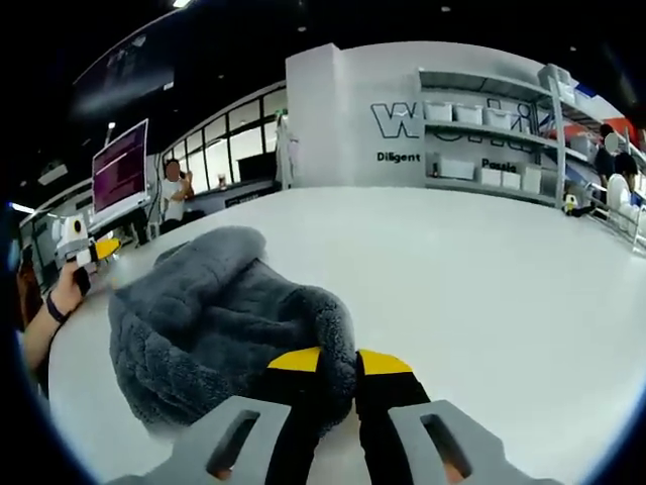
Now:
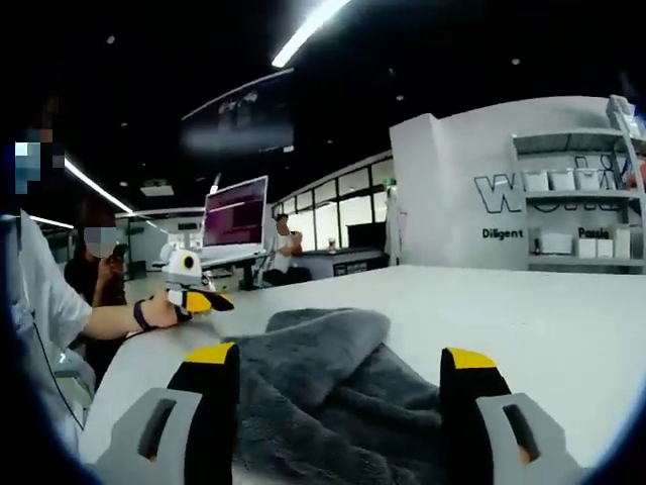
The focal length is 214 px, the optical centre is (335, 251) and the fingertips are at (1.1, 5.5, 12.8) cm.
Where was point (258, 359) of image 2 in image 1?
[137, 300]
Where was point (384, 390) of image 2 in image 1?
[254, 304]
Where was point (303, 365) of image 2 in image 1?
[170, 291]
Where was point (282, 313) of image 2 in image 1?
[165, 253]
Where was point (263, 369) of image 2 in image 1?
[139, 307]
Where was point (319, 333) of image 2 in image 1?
[187, 258]
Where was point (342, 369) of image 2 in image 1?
[205, 286]
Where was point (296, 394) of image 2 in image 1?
[162, 322]
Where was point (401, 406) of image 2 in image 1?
[271, 319]
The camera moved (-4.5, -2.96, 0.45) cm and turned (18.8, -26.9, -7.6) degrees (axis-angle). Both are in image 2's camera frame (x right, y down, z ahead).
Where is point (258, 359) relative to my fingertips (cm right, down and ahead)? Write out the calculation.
In image 1: (137, 300)
Lens distortion: too large to triangulate
Depth ~ 17.6 cm
Right of the camera ~ -7.4 cm
Down from the camera ~ 10.3 cm
From the fingertips = (right, down, depth) - fingertips = (-7.4, 10.3, 17.6) - (1.1, 5.5, 12.8) = (-8.5, 4.8, 4.8) cm
Would closing now pinch that exact spot? no
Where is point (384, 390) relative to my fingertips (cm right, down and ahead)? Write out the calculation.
In image 1: (254, 304)
Lens distortion: too large to triangulate
Depth ~ 16.3 cm
Right of the camera ~ 4.5 cm
Down from the camera ~ 12.7 cm
From the fingertips = (right, down, depth) - fingertips = (4.5, 12.7, 16.3) - (1.1, 5.5, 12.8) = (3.4, 7.2, 3.5) cm
Would closing now pinch that exact spot? no
